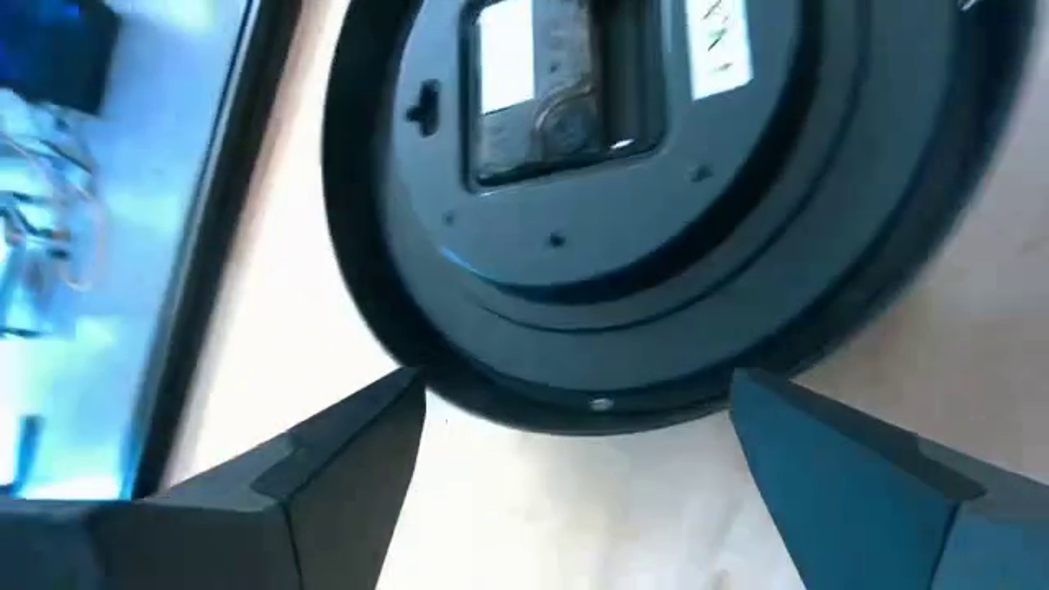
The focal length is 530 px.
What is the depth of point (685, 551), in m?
0.16
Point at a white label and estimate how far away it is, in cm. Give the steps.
Position in the image: (718, 35)
Edges: (690, 50), (749, 45)
Apparent size = √((749 - 690)² + (50 - 45)²) = 59 px
Physical size ≈ 1.3 cm
Depth = focal length · physical size / apparent size = 530 · 1.3 / 59 = 11.7 cm
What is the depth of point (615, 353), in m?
0.15
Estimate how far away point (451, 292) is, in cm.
18.1
